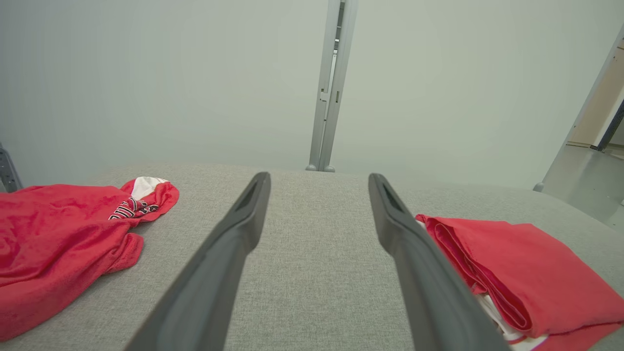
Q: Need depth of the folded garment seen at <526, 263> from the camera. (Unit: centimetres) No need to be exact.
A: 27
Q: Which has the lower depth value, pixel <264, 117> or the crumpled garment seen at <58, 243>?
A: crumpled garment seen at <58, 243>
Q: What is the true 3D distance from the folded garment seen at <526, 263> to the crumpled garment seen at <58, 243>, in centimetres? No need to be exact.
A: 49
